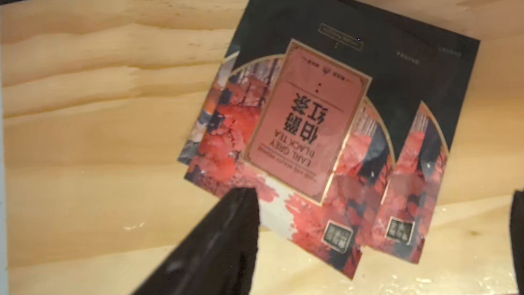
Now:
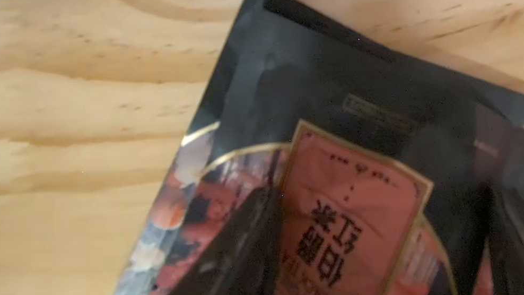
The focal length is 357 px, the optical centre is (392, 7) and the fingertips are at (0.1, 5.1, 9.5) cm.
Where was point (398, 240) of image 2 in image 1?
[351, 112]
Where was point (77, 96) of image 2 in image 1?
[164, 39]
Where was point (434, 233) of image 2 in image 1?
[373, 106]
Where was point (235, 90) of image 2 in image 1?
[255, 29]
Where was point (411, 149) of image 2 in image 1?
[359, 58]
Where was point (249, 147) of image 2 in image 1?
[258, 59]
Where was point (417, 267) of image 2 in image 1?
[363, 125]
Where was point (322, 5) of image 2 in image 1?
out of view
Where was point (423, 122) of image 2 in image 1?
[367, 41]
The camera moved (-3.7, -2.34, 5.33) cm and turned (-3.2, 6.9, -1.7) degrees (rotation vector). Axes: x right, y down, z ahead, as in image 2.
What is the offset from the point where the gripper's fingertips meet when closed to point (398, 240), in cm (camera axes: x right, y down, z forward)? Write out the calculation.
Match in image 1: (351, 112)
Lens distortion: small
Without the rotation = (351, 112) rotated by (3.2, -6.9, 1.7) degrees = (305, 91)
Shift in y = 91 − 240 = -149 px
Pixels from centre = 91 − 7 = 84 px
Depth = (focal length × move down − pixels from centre × move ahead) ÷ shift = (357 × (-2.34) − 84 × 5.33) ÷ (-149) = (-835.38 − 447.72) ÷ (-149) = -1283.1 ÷ (-149) = 8.6 cm
Right of the camera ≈ 0.1 cm
Down from the camera ≈ 5.2 cm
Offset = (right, down, depth) − fingertips = (0.1, 5.2, 8.6) − (0.1, 5.1, 9.5) = (0.0, 0.1, -0.9) cm
Would the fingertips close on that exact spot? yes
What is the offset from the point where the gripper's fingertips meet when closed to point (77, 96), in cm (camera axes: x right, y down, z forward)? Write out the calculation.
Match in image 1: (164, 39)
Lens distortion: small
Without the rotation = (164, 39) rotated by (3.2, -6.9, 1.7) degrees = (98, 13)
Shift in y = 13 − 96 = -83 px
Pixels from centre = 13 − 7 = 6 px
Depth = (focal length × move down − pixels from centre × move ahead) ÷ shift = (357 × (-2.34) − 6 × 5.33) ÷ (-83) = (-835.38 − 31.98) ÷ (-83) = -867.36 ÷ (-83) = 10.5 cm
Right of the camera ≈ -9.3 cm
Down from the camera ≈ 2.4 cm
Offset = (right, down, depth) − fingertips = (-9.3, 2.4, 10.5) − (0.1, 5.1, 9.5) = (-9.4, -2.7, 1.0) cm
Would the fingertips close on that exact spot? no
